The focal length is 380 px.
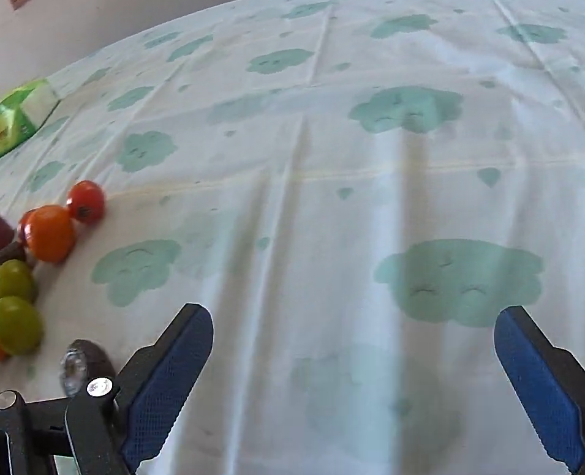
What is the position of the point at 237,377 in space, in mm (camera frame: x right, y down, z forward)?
(-25, 60, 154)

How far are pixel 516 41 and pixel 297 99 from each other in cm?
19.1

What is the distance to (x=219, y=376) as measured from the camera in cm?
15.7

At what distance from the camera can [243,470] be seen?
0.13 metres

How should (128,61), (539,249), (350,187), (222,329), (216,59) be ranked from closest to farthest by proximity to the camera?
(539,249)
(222,329)
(350,187)
(216,59)
(128,61)

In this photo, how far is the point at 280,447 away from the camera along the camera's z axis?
0.428 feet

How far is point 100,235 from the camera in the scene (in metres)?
0.25

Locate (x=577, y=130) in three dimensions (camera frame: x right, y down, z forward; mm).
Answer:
(166, -61, 169)

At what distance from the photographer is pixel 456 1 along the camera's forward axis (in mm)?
315

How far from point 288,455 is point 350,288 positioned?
3.01 inches

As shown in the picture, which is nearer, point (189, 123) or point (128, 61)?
point (189, 123)

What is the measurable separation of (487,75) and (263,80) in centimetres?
18.4

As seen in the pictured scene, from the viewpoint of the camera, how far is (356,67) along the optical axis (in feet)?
0.90

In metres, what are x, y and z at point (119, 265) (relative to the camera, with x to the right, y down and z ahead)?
(-0.109, 0.019, 0.220)

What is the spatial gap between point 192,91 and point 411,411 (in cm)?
32.5

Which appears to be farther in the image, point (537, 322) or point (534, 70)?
point (534, 70)

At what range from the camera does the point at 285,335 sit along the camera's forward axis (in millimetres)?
159

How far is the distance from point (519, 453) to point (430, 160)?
0.501 ft

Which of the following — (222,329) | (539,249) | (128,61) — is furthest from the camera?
(128,61)

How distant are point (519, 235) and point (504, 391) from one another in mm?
72

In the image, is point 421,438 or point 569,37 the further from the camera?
point 569,37

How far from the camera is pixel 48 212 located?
226mm

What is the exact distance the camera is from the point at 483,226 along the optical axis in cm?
15.8
